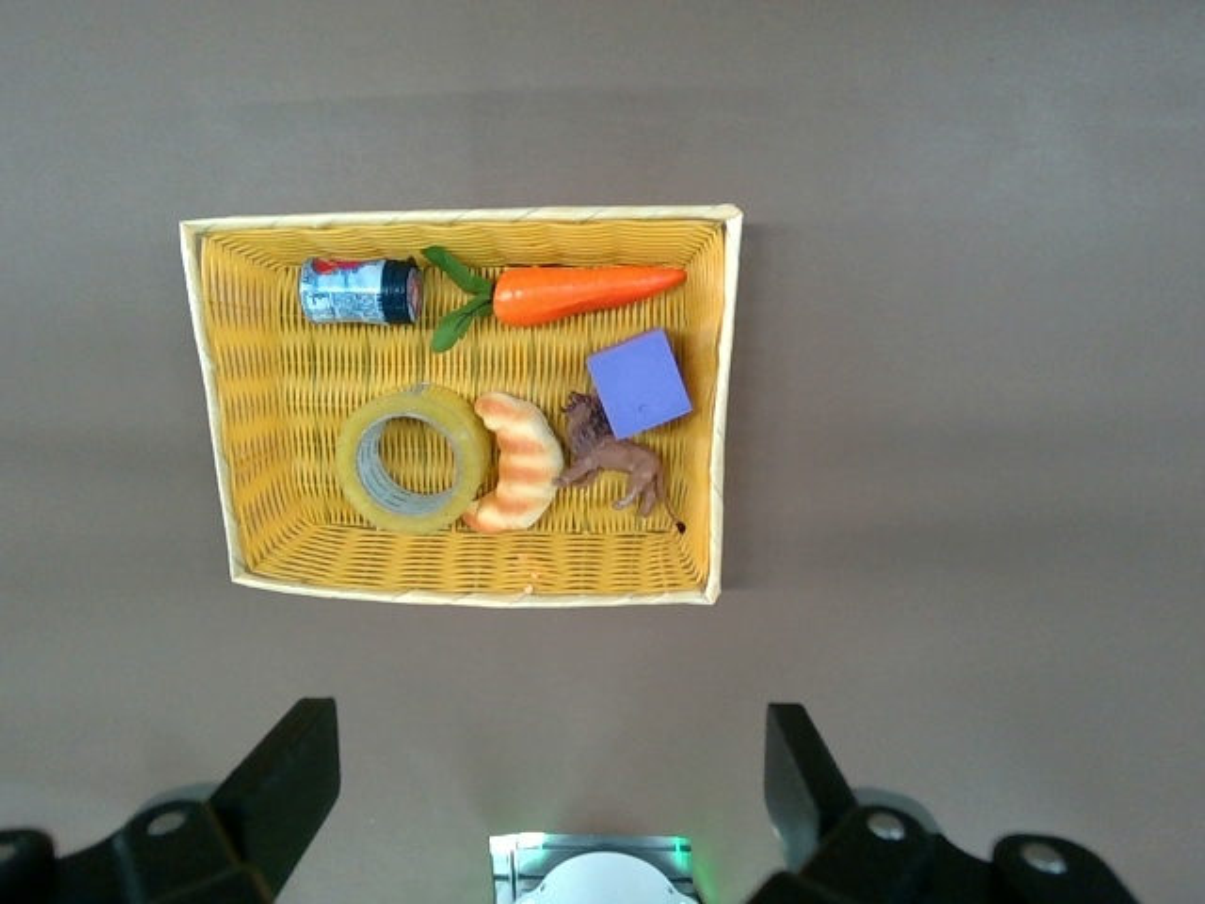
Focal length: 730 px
Question: A pointer held at the tape at (x=400, y=509) should indicate the matte purple block at (x=637, y=377). Which way in the image does it aim horizontally, left or right?
Answer: right

Question: If someone wrote a plus sign in front of their answer for the length of the tape at (x=400, y=509) minus the length of the matte purple block at (x=637, y=377), did they err?
Answer: no

Question: Which side of the matte purple block at (x=637, y=377) would I tap, left or right as seen in the image, to move it farther from the tape at (x=400, y=509)?
Answer: left

Question: If the robot must push one through a tight opening, which is the safer choice, the tape at (x=400, y=509) or the matte purple block at (x=637, y=377)?
Answer: the matte purple block

